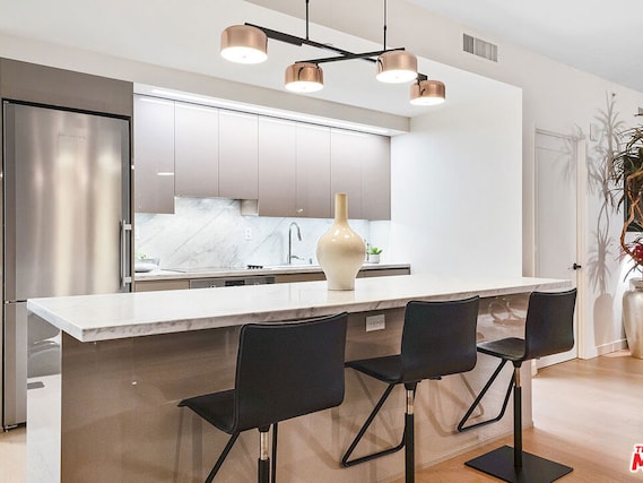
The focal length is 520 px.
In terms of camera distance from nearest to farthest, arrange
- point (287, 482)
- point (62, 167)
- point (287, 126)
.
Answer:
1. point (287, 482)
2. point (62, 167)
3. point (287, 126)

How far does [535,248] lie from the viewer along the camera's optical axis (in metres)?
4.82

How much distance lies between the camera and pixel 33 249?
135 inches

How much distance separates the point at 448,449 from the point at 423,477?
0.31 metres

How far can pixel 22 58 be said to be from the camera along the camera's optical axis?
134 inches

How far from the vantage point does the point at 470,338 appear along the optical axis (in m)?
2.37

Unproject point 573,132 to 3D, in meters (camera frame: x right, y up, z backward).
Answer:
(2.56, 1.10, -5.25)

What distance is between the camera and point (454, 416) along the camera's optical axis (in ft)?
9.93

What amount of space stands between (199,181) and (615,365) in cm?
435

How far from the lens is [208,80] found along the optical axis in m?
4.25

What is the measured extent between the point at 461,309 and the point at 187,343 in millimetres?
1180

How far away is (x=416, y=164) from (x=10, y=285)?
3.91 metres

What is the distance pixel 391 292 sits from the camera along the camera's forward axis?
2.54 m

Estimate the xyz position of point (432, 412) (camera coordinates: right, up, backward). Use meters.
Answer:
(0.62, -0.96, -2.91)

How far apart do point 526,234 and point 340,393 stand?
332 centimetres

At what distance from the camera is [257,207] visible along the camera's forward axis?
491cm

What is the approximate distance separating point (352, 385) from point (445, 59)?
2.61m

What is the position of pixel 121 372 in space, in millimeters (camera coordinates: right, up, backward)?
(-727, -476, -1888)

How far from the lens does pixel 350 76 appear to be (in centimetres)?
425

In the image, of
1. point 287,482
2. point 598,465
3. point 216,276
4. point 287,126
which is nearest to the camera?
point 287,482

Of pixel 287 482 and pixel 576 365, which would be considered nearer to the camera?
pixel 287 482

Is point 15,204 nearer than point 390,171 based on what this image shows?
Yes

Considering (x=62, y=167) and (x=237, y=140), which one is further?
(x=237, y=140)
